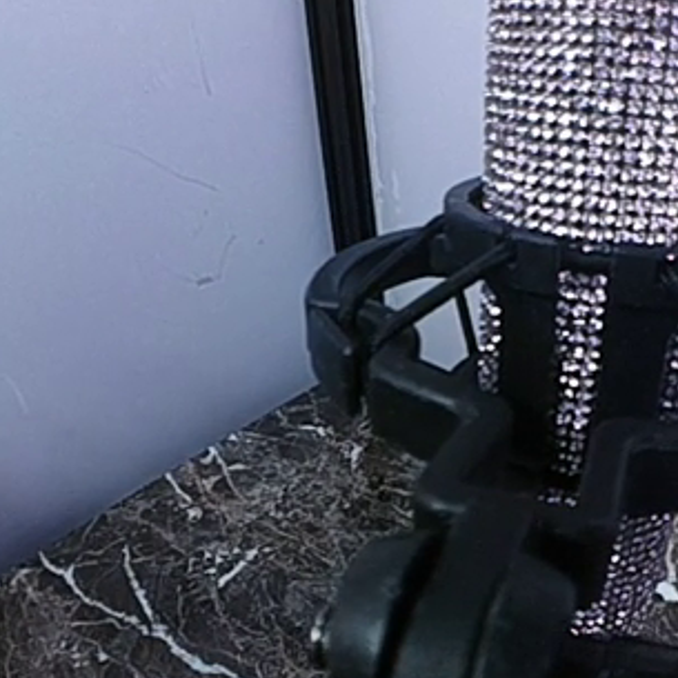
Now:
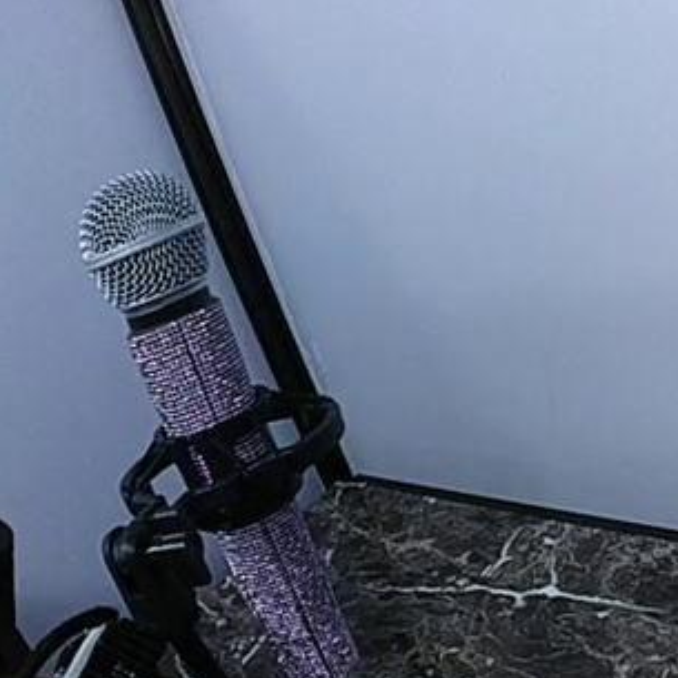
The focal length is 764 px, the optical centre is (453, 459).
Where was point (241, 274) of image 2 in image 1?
[326, 61]
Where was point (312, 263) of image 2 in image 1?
[432, 69]
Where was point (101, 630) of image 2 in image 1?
moved
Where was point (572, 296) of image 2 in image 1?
out of view
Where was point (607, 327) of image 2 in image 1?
out of view
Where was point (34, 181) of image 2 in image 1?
out of view
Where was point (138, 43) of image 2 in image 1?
out of view
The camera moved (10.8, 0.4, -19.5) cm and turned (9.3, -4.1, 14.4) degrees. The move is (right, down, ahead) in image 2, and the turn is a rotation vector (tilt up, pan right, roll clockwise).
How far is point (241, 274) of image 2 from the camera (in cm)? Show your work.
Match in image 1: (326, 61)
Lens distortion: too large to triangulate
Depth by eye: about 81.2 cm
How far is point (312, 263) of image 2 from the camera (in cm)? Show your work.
Match in image 1: (432, 69)
Lens distortion: too large to triangulate
Depth by eye: about 76.7 cm
